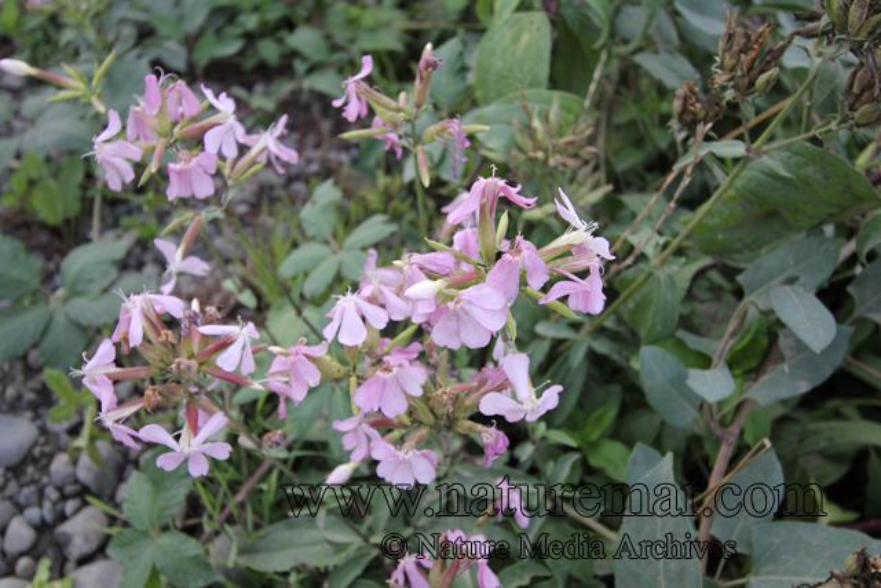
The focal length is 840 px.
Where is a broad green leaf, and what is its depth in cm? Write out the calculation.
Position in the image: (800, 368)
Opposite edges: (748, 397), (852, 332)
Apparent size = √((852 − 748)² + (397 − 332)²) = 123 px
True size ≈ 4.1 cm
Distance from the camera = focal length × true size ÷ apparent size = 840 × 4.1 ÷ 123 = 28.0 cm
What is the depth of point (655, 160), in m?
0.396
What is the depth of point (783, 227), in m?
0.305
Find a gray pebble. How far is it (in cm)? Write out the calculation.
Position in the image: (81, 533)
Opposite edges: (65, 557), (102, 512)
Apparent size = √((102 − 65)² + (557 − 512)²) = 58 px
True size ≈ 2.1 cm
Distance from the camera = focal length × true size ÷ apparent size = 840 × 2.1 ÷ 58 = 30.4 cm
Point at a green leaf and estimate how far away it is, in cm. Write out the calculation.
Position in the image: (288, 547)
Opposite edges: (238, 555), (326, 540)
Apparent size = √((326 − 238)² + (555 − 540)²) = 89 px
True size ≈ 3.1 cm
Distance from the camera = focal length × true size ÷ apparent size = 840 × 3.1 ÷ 89 = 29.3 cm
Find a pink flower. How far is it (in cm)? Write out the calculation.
Position in the image: (189, 445)
Opposite edges: (142, 439), (229, 445)
Apparent size = √((229 − 142)² + (445 − 439)²) = 87 px
True size ≈ 2.3 cm
Distance from the camera = focal length × true size ÷ apparent size = 840 × 2.3 ÷ 87 = 22.2 cm
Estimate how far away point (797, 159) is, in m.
0.278
